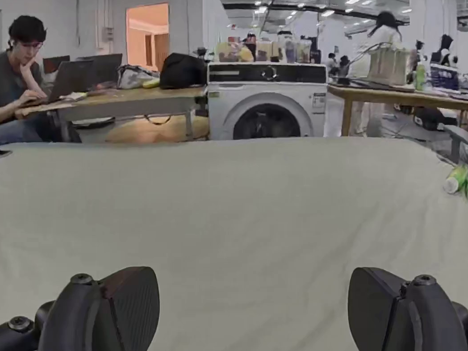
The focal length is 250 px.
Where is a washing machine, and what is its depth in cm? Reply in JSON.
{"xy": [254, 100], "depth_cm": 120.3}
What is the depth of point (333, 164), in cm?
70.7
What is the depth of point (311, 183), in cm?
59.3
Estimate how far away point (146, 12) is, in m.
5.297
